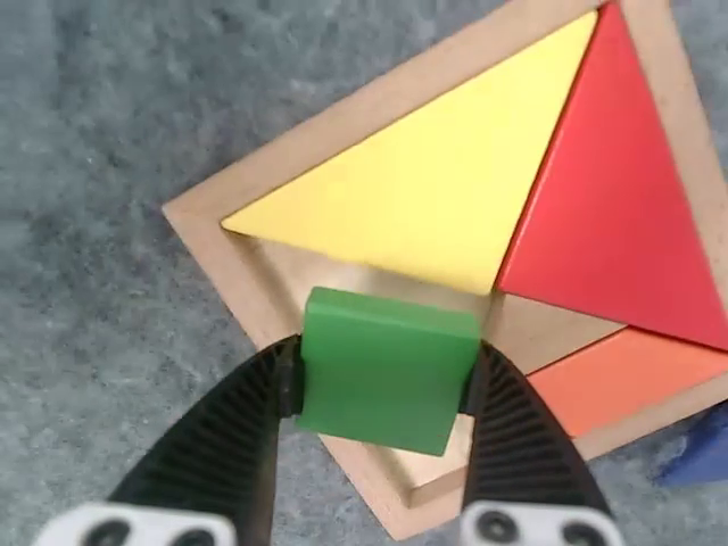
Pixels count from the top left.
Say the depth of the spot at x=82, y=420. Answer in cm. 15.6 centimeters
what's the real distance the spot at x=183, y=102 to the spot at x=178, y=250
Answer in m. 0.038 meters
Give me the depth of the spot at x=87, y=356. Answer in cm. 14.9 centimeters
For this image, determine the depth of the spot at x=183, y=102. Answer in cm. 12.8 centimeters
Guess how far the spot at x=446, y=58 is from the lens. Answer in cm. 12.0 centimeters
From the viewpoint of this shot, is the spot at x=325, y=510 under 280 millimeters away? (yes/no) yes
